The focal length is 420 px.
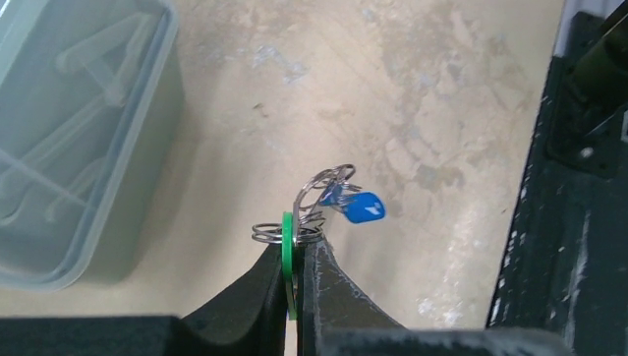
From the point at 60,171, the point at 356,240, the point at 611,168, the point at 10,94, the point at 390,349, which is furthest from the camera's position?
the point at 611,168

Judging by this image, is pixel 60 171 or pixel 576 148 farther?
pixel 576 148

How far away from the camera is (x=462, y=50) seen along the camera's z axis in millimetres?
451

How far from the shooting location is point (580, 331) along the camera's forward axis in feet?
1.143

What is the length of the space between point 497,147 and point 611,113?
4.62 inches

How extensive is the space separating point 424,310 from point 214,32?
338 millimetres

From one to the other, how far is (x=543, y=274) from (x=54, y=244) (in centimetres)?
37.2

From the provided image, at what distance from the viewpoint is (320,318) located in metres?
0.078

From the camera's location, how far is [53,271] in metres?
0.232

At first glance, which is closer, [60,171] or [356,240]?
[60,171]

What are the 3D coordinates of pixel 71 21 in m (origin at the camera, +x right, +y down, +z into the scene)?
(-0.128, -0.083, 0.221)

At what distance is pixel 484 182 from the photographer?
398 mm

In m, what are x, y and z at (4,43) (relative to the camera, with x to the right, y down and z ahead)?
(-0.136, -0.059, 0.185)

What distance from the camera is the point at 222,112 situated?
0.406 metres

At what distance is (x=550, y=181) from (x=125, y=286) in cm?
39.3

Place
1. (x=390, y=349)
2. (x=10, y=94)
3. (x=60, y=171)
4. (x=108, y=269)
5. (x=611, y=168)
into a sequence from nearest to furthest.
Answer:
(x=390, y=349) < (x=10, y=94) < (x=60, y=171) < (x=108, y=269) < (x=611, y=168)

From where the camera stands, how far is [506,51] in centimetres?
45.5

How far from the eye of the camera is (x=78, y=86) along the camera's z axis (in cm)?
23.1

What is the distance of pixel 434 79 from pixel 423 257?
18.7cm

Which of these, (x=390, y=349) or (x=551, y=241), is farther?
(x=551, y=241)

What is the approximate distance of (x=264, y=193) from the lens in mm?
381

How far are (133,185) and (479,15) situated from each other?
0.406 m

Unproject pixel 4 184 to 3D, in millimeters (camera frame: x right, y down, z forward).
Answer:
(-139, 3, 191)
